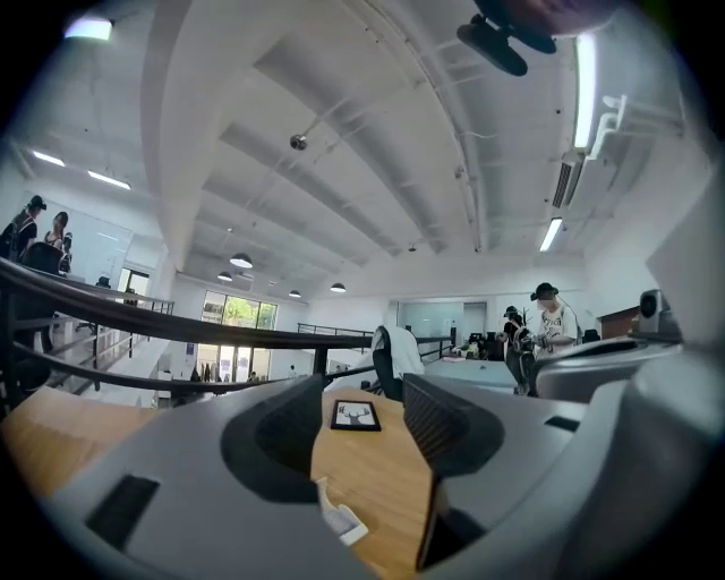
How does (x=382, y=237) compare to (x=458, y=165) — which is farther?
(x=382, y=237)

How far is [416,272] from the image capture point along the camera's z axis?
4.791 m

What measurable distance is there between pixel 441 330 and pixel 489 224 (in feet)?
10.075

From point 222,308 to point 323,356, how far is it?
6.124 metres

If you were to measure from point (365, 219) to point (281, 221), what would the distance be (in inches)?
79.95

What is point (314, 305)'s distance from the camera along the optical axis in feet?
21.299

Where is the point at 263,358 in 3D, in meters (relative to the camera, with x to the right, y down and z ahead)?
(-3.557, 2.413, 5.468)

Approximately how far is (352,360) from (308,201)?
4.482 metres

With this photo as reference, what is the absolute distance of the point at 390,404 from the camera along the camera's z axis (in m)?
0.613

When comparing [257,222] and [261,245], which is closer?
[257,222]

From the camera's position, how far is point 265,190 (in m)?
2.904

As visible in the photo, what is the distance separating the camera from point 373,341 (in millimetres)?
1089

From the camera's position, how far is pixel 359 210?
137.18 inches

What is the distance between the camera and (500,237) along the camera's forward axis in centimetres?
320.8

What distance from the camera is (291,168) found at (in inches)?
96.02

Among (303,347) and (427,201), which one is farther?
(427,201)

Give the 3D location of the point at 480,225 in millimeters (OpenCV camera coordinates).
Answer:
(2337, -1299, 2844)
